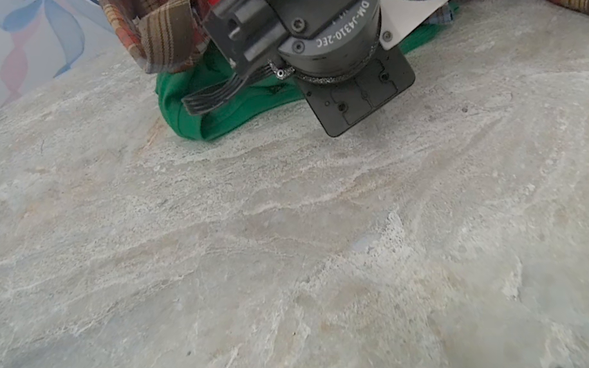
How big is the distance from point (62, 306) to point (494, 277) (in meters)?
0.279

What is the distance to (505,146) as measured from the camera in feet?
0.957

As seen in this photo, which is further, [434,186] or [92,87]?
[92,87]

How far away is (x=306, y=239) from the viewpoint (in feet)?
0.965

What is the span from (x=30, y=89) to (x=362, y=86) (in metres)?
0.486

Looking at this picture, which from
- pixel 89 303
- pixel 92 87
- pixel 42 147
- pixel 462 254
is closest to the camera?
pixel 462 254

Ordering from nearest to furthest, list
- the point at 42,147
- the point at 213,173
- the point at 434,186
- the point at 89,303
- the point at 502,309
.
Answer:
the point at 502,309
the point at 434,186
the point at 89,303
the point at 213,173
the point at 42,147

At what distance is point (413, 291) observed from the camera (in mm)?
248

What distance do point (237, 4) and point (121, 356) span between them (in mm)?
211

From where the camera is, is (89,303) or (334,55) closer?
(334,55)

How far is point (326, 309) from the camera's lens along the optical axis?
0.259 meters

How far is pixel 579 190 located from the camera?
0.834 feet

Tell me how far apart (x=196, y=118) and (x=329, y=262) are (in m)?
0.172

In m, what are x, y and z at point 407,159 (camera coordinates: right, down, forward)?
(0.084, -0.017, 0.310)

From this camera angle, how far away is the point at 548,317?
0.217 m

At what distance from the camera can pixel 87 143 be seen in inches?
17.33

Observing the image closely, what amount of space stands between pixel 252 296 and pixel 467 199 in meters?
0.150

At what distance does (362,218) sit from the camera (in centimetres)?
29.0

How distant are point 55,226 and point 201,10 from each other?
0.197 m

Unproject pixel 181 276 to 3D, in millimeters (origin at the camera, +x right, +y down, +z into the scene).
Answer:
(-73, 56, 305)

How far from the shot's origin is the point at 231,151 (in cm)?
37.3

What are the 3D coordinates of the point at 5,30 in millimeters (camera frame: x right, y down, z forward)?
(-327, -168, 534)
